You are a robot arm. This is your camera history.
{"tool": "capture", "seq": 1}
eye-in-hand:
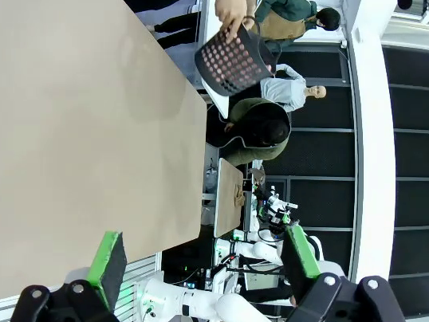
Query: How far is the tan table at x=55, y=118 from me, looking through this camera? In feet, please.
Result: 1.3 feet
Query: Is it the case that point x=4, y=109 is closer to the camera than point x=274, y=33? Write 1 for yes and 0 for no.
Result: 1
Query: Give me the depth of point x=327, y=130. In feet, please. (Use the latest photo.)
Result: 15.9 feet
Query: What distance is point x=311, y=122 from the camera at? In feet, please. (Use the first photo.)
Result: 16.3 feet
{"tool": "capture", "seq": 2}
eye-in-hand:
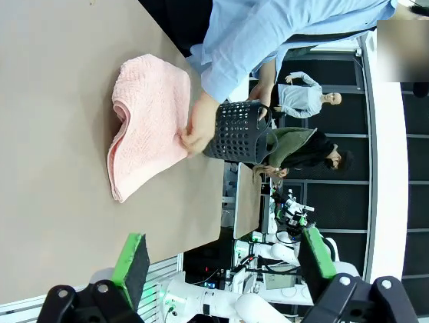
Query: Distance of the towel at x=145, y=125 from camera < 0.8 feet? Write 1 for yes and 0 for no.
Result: 0
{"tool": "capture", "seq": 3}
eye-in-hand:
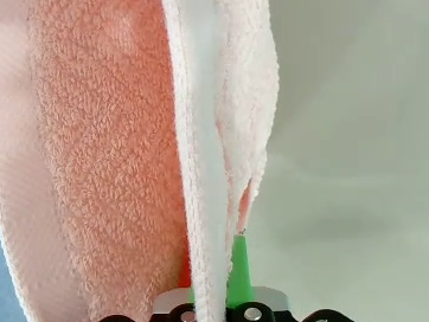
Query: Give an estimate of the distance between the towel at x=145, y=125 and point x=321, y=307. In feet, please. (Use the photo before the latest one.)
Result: 1.7 feet
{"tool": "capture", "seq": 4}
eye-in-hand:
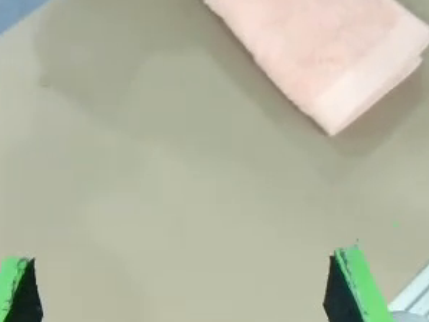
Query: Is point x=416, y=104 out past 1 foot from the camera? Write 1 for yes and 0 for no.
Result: 1
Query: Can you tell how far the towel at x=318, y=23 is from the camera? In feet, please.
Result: 2.0 feet
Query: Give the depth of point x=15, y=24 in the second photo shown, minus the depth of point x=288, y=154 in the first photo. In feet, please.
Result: -15.4 feet
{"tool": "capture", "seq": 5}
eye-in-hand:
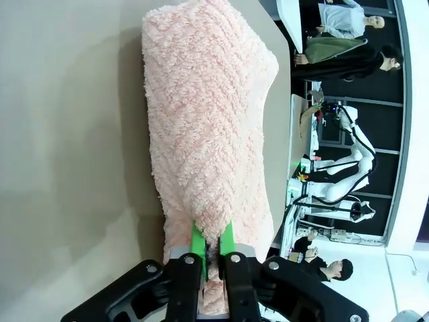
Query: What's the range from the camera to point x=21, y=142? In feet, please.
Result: 0.3 feet
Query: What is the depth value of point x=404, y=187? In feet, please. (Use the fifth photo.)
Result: 11.2 feet
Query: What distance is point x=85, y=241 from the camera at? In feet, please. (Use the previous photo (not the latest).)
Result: 2.0 feet
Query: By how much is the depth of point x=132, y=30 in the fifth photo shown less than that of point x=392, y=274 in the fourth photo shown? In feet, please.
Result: 1.5 feet
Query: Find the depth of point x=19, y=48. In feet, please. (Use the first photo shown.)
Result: 1.0 feet
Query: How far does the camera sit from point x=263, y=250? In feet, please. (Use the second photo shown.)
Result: 6.8 feet
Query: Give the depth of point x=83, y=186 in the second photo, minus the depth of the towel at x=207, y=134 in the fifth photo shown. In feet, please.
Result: 1.0 feet
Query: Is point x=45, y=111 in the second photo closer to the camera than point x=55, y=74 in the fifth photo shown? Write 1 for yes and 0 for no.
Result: 0
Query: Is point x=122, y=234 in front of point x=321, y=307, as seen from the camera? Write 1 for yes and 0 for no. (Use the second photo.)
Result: 0
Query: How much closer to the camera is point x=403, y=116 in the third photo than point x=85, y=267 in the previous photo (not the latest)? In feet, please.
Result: 0.5 feet
